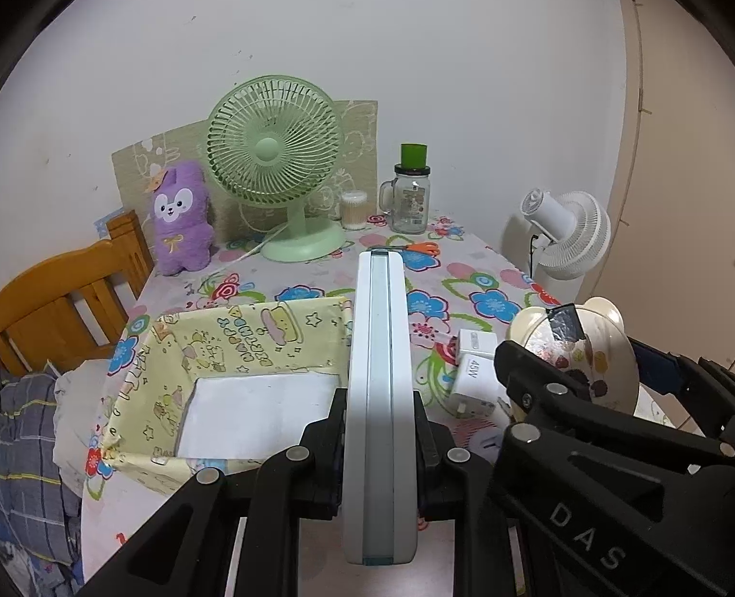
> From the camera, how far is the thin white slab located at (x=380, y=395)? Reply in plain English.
The estimated depth of the thin white slab located at (x=380, y=395) from the camera is 8.6 centimetres.
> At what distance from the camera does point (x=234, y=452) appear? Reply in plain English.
In camera coordinates, point (x=234, y=452) has a depth of 22.5 centimetres.
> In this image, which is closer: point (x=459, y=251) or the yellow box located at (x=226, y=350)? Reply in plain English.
Checking point (x=459, y=251) against the yellow box located at (x=226, y=350), the one with less depth is the yellow box located at (x=226, y=350).
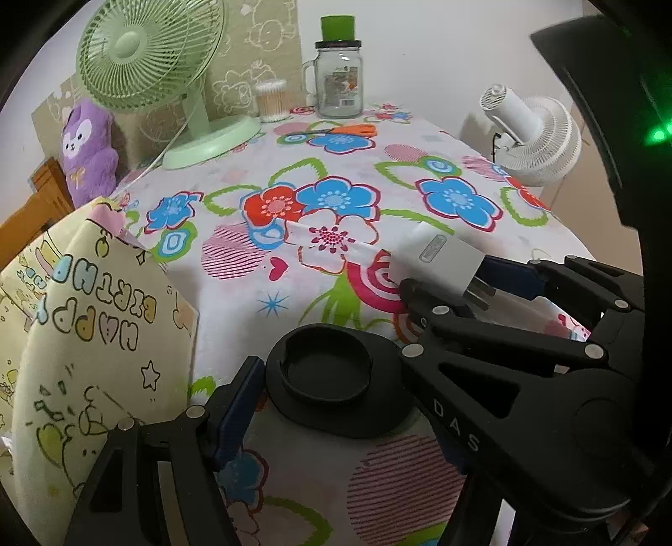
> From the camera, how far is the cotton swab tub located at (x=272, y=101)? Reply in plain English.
The estimated depth of the cotton swab tub located at (x=272, y=101) from the camera is 33.9 centimetres.
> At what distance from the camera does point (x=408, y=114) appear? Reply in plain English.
In camera coordinates, point (x=408, y=114) has a depth of 37.3 centimetres.
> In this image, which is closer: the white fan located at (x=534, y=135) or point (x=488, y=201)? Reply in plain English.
Checking the white fan located at (x=534, y=135) against point (x=488, y=201), the one with less depth is point (x=488, y=201).
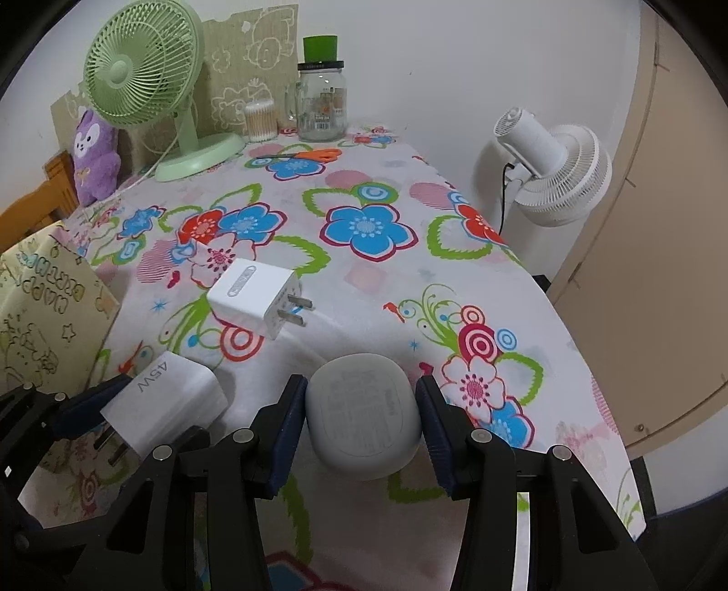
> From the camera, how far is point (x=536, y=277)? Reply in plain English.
The estimated depth of point (x=536, y=277) from the camera is 109.6 centimetres.
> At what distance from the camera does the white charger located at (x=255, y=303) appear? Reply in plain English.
In camera coordinates, the white charger located at (x=255, y=303) has a depth of 14.8 centimetres.
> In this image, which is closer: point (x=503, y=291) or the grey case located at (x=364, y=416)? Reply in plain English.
Checking point (x=503, y=291) against the grey case located at (x=364, y=416), the one with less depth is the grey case located at (x=364, y=416).
